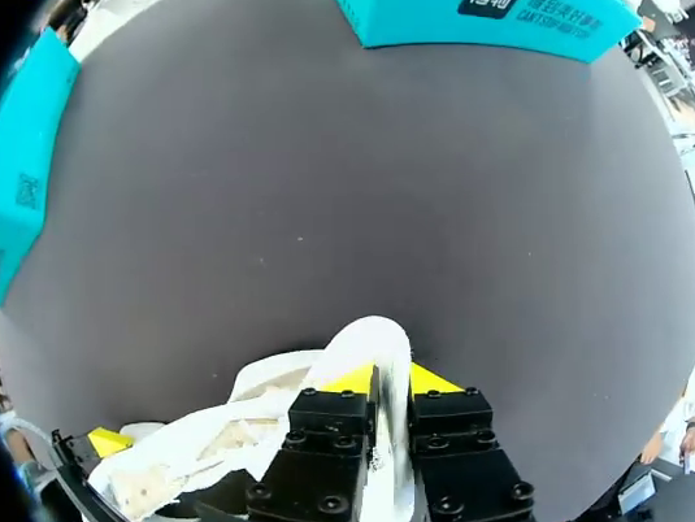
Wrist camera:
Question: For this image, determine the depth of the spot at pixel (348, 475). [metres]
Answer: Roughly 0.055 metres.

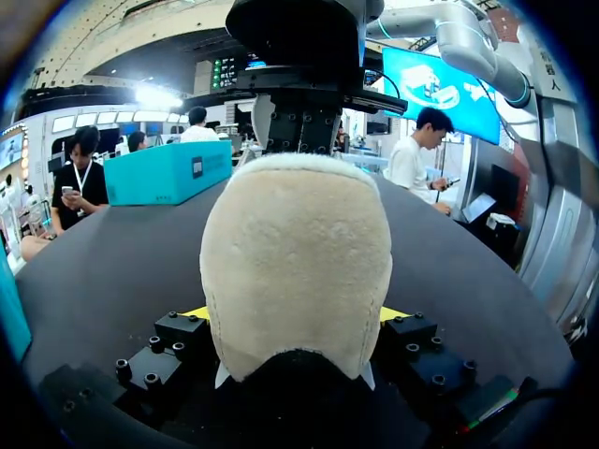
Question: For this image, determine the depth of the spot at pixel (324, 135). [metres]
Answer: Roughly 0.118 metres.

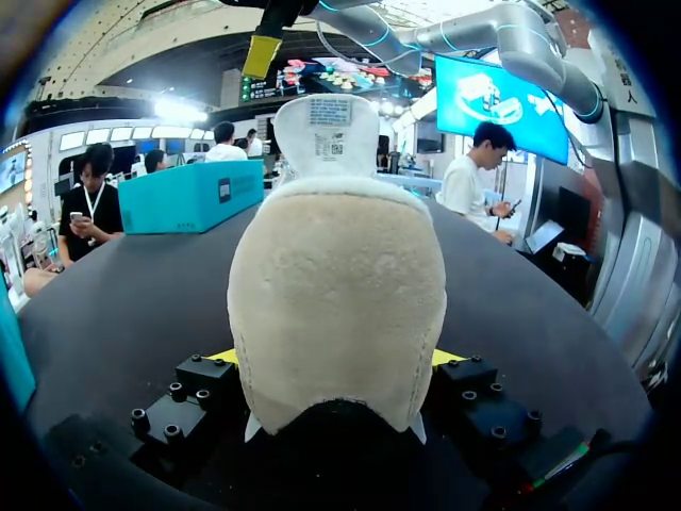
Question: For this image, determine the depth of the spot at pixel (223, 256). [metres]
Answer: Roughly 0.297 metres.

